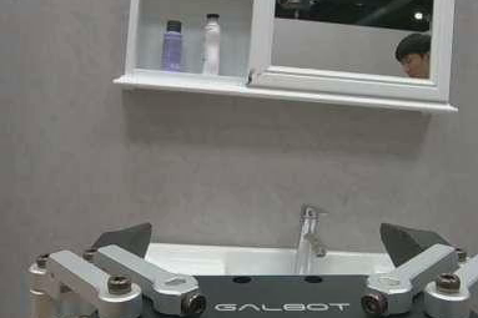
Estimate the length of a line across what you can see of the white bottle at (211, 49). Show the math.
Actual size: about 14.2 cm
Edges: (211, 74), (213, 14)
Size in pixels = sqrt((213 - 211)^2 + (74 - 14)^2) = 60 px
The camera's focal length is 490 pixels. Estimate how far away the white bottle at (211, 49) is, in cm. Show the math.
Depth = focal length * actual size / size in pixels = 490 * 14.2 / 60 = 116.0 cm
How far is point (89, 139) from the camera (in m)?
1.183
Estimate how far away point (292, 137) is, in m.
1.233
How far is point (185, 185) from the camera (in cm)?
120.4
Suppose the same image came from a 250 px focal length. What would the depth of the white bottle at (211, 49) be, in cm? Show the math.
Depth = focal length * actual size / size in pixels = 250 * 14.2 / 60 = 59.2 cm
